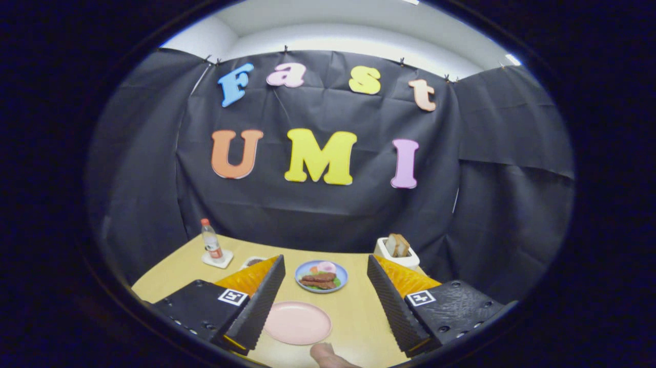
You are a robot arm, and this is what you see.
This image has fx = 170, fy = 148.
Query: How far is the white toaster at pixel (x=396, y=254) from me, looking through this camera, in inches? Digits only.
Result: 20.8
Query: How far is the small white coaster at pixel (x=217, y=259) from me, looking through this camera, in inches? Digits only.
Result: 18.6
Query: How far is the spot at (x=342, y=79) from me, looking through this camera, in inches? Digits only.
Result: 30.3
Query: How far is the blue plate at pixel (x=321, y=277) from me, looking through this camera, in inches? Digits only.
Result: 20.3
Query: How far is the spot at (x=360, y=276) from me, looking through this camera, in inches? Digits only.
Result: 23.0
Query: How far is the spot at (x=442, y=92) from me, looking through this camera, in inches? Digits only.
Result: 30.9
